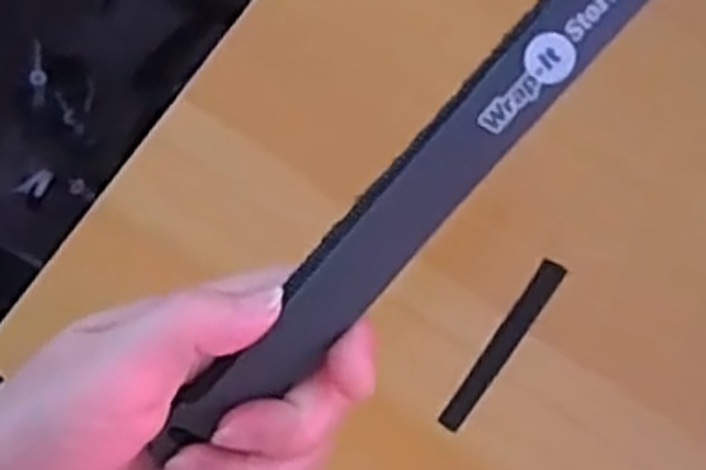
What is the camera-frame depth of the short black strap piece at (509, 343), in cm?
39.3
